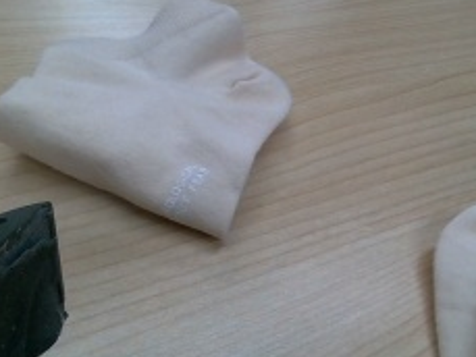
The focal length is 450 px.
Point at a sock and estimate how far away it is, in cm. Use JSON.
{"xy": [148, 113], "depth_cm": 15.4}
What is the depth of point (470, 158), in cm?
19.6
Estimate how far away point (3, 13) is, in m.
0.21
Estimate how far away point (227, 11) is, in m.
0.19
